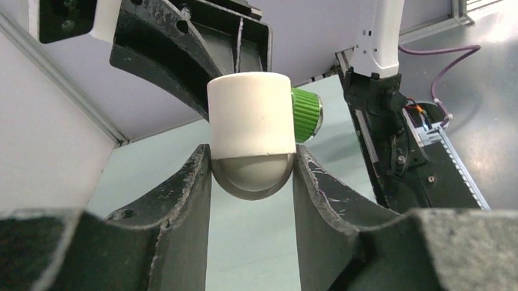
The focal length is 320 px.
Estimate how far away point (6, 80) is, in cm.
75.8
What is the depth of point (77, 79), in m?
0.909
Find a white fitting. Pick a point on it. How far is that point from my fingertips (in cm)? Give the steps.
Where the fingertips would meet: pixel (256, 151), depth ≈ 14.9 cm
White fitting: pixel (249, 97), depth ≈ 11.4 cm
Ahead = object depth − fingertip depth = 11.4 − 14.9 = -3.5 cm
Right of the fingertips ≈ -0.2 cm
Down from the fingertips ≈ -2.3 cm
Distance = √(ahead² + right² + down²) = √((-3.5)² + (-0.2)² + (-2.3)²) = 4.2 cm
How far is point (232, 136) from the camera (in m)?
0.114
